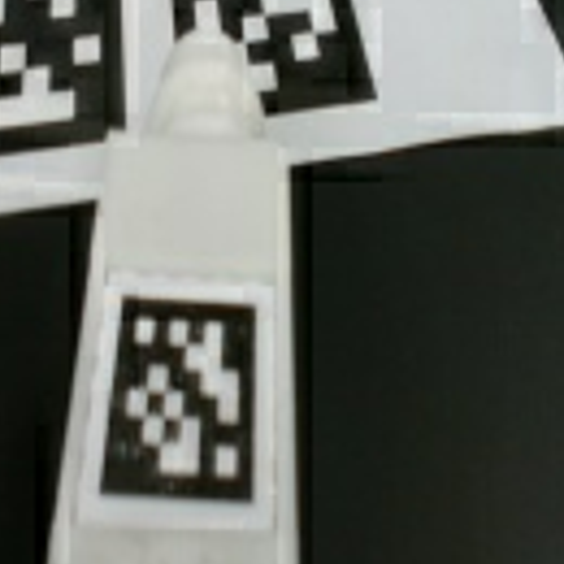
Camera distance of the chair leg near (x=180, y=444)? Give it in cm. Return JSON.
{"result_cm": 9.0}
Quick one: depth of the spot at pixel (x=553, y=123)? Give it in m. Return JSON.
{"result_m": 0.169}
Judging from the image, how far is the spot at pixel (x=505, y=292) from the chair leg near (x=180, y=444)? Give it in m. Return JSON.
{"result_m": 0.083}
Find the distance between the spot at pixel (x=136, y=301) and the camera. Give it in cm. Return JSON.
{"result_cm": 10.0}
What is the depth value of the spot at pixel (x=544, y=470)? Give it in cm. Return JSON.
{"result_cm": 12.8}
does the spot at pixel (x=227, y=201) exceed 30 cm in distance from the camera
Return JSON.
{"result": false}
